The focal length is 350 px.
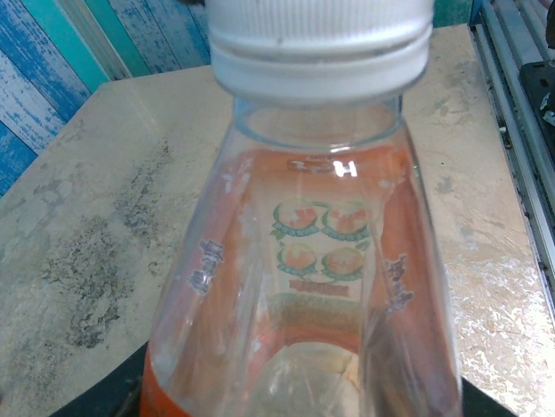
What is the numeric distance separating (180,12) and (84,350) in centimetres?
60.8

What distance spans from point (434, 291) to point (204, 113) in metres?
0.429

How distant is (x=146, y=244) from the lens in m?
0.398

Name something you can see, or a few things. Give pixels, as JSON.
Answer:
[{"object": "wider bottle", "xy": [306, 262]}]

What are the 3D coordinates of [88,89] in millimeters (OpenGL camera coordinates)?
(-401, 252, -734)

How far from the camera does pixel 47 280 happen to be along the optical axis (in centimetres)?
40.5

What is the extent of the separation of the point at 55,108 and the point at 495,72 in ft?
2.429

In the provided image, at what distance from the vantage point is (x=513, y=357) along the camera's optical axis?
23.4 cm

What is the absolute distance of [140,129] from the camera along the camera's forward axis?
0.572m

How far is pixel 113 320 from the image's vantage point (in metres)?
0.343

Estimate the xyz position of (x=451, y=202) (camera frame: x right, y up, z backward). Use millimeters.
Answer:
(165, 5, -326)

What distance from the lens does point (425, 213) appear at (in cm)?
32.2

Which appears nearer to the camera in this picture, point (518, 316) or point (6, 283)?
point (518, 316)

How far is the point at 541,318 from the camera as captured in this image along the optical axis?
0.800ft

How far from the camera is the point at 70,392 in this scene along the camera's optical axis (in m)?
0.305

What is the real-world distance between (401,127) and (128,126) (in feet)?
1.449

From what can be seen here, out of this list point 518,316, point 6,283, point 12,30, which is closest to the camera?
point 518,316

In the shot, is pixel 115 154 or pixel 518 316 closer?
pixel 518 316
